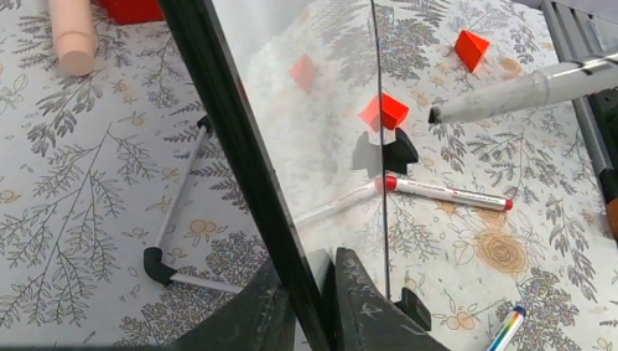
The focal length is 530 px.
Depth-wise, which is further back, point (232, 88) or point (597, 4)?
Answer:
point (597, 4)
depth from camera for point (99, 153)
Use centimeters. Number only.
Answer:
37.3
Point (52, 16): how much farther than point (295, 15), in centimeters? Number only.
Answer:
31.9
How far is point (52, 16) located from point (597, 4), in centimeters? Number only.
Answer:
73.7
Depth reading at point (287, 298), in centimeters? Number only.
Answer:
10.5
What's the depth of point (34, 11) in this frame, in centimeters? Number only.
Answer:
47.0
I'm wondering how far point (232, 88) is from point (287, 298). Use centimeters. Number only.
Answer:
4.6
